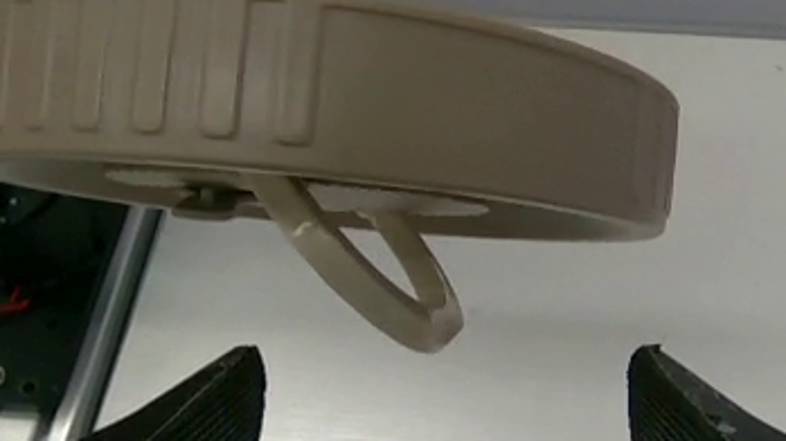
For alignment with the round lid @ column 307, row 109, the direction of travel is left.
